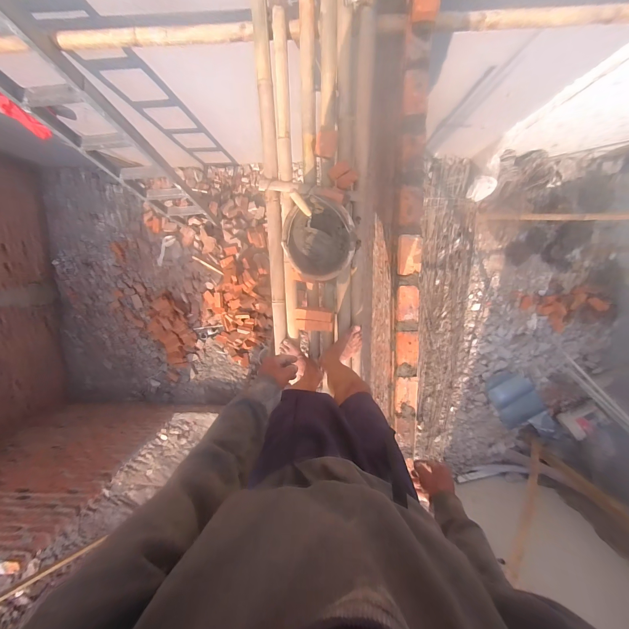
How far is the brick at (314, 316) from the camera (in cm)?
126.8
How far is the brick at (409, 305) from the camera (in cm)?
118.4
